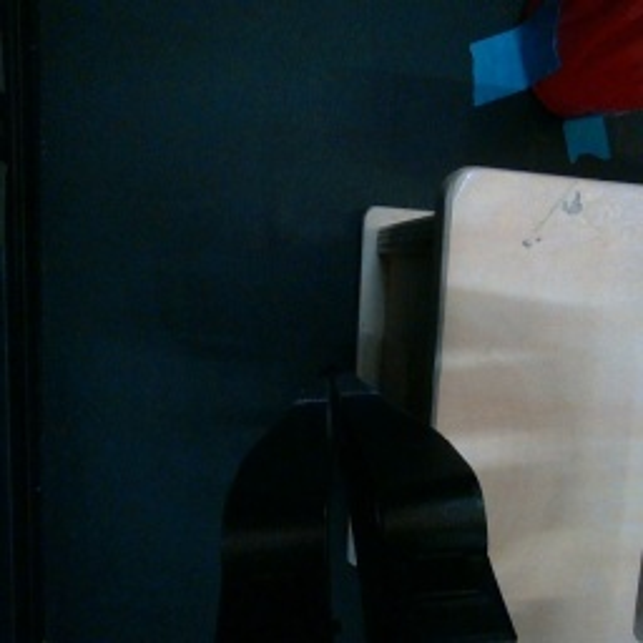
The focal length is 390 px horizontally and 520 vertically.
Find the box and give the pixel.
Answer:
(541,378)

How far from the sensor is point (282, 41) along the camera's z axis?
0.215 meters

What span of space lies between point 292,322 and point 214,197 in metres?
0.068

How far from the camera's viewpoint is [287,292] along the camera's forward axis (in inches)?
8.92

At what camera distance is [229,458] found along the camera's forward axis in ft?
0.762

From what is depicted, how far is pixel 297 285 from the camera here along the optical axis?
22.7 centimetres

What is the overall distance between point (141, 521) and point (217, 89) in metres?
0.191

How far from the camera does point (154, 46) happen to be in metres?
0.209

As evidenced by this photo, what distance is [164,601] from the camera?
0.775 feet

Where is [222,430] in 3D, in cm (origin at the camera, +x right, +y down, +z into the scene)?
(-5.8, 4.8, 23.0)

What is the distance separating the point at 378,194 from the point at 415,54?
0.208 ft

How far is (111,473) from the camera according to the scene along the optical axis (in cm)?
22.6

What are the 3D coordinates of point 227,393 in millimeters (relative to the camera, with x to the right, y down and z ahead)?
(-55, 31, 229)

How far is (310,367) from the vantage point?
0.230m

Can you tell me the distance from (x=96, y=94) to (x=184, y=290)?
0.090 metres
